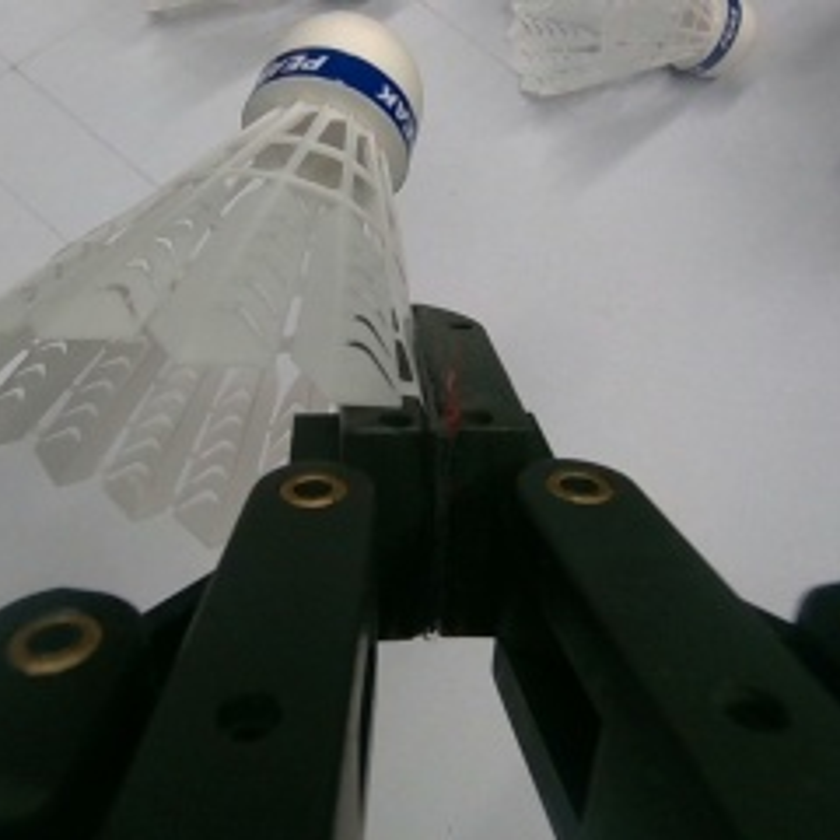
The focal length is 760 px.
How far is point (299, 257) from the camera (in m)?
0.112
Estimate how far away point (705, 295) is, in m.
0.237
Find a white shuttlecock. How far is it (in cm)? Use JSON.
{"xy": [589, 43], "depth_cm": 24.8}
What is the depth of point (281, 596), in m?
0.064
